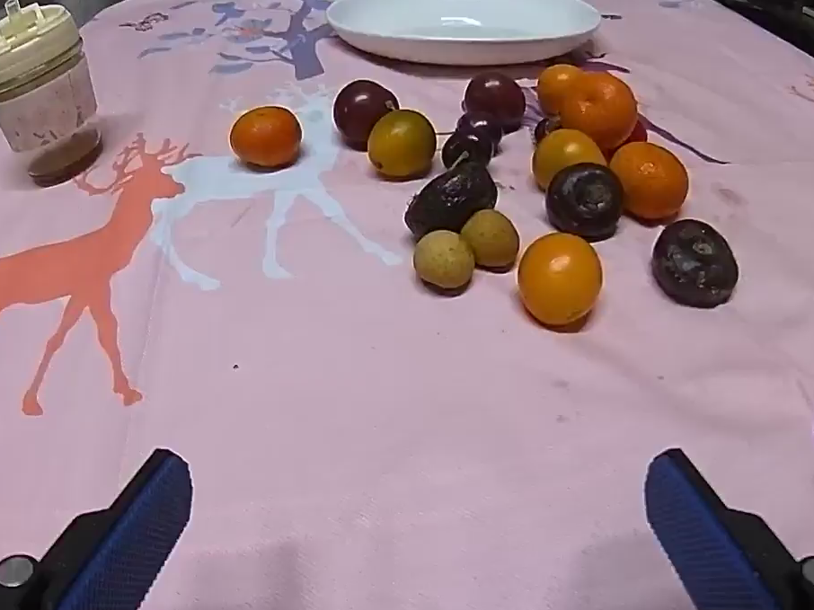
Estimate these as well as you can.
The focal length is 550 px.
1. Suppose something hits the dark fruit at column 585, row 195 on the side next to the jar. Does the dark fruit at column 585, row 195 move left or right in the image?
Right.
2. Which side of the frame, right or left, would you cut away to lose the jar while keeping the orange fruit at column 560, row 272?
Left.
3. To move the dark fruit at column 585, row 195 away from the middle of the image, do I slide it left or right?
Right.
